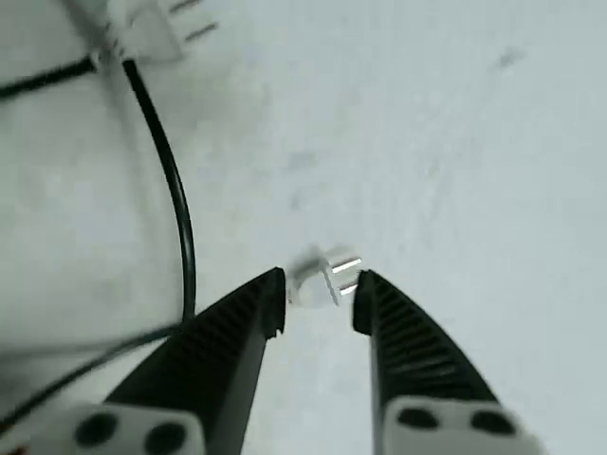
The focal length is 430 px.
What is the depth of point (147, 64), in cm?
18.4
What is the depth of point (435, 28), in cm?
20.5
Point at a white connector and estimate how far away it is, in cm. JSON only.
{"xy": [146, 30], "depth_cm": 17.2}
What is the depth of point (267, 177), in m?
0.201
